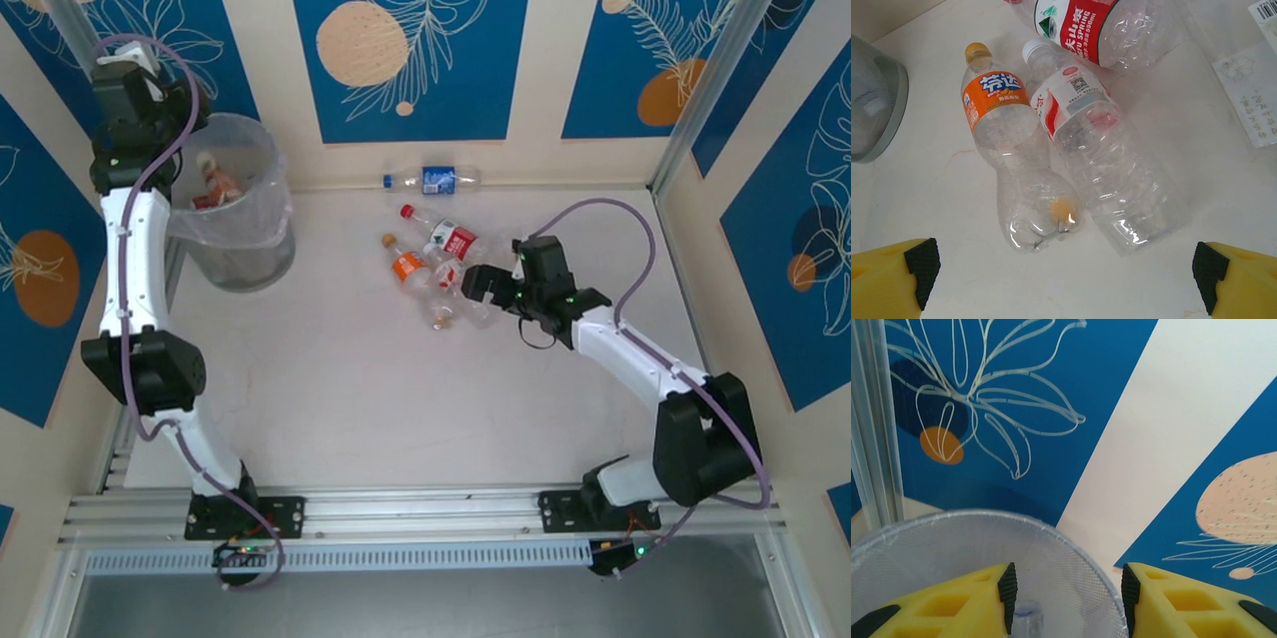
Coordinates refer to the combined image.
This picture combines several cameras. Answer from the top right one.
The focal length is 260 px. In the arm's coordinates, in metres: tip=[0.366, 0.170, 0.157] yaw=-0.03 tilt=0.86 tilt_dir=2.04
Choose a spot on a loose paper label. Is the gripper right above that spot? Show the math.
Loose paper label: at (1250, 80)
Going straight down, the gripper lands at: (1150, 240)
Offset right in the image ≈ 0.086 m
Offset up in the image ≈ 0.121 m
Image right, in the arm's axes = (cos(yaw), sin(yaw)) = (cos(-0.03), sin(-0.03)) = (1.000, -0.030)
Image up, in the arm's axes = (-sin(yaw), cos(yaw)) = (0.030, 1.000)
Move = offset right · image right + offset up · image up = 0.086 · (1.000, -0.030) + 0.121 · (0.030, 1.000) = (0.090, 0.118) m
Target = tip + move = (0.366, 0.170) + (0.090, 0.118) = (0.456, 0.288) m
Distance to move = √(0.090² + 0.118²) = 0.148 m
Lined up (within 0.02 m)? 0.148 ≥ 0.02, so no
